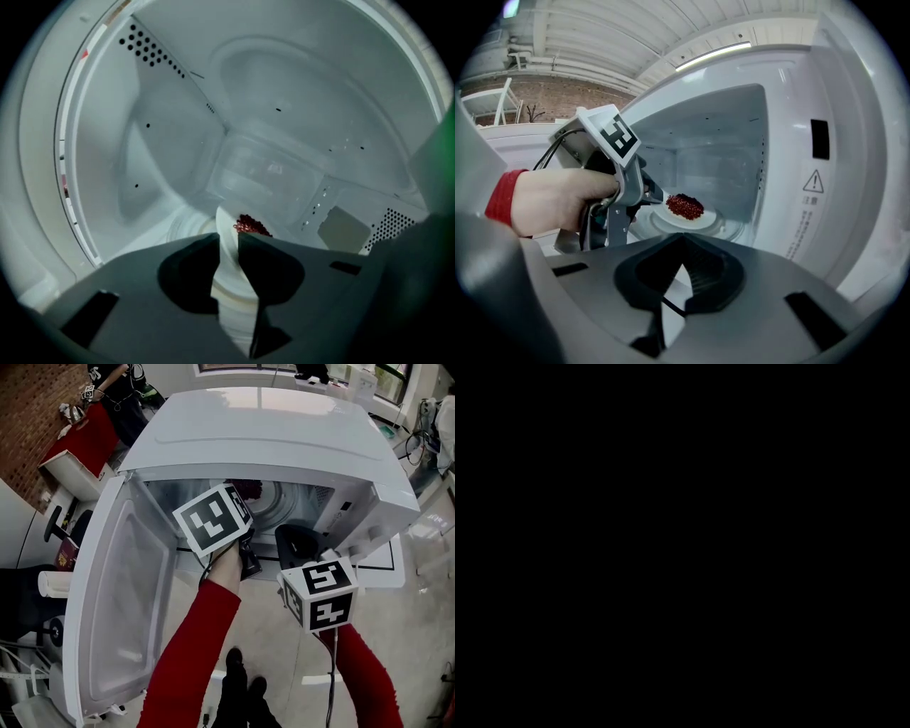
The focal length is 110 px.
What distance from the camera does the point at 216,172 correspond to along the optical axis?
0.236 meters

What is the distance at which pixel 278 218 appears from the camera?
242mm

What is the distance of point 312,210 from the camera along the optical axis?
0.203 metres
